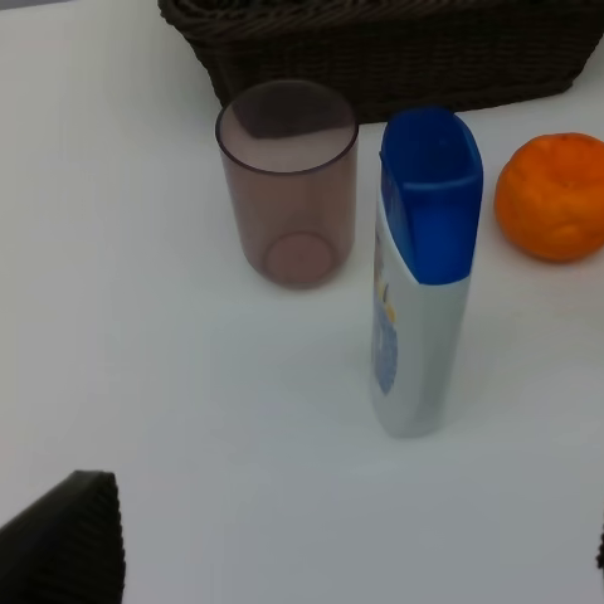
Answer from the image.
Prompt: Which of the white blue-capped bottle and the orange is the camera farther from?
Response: orange

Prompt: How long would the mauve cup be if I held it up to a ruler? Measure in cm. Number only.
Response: 11.1

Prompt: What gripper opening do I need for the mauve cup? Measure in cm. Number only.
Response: 6.3

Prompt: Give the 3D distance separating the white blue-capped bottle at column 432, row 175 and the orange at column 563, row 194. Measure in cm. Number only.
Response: 17.7

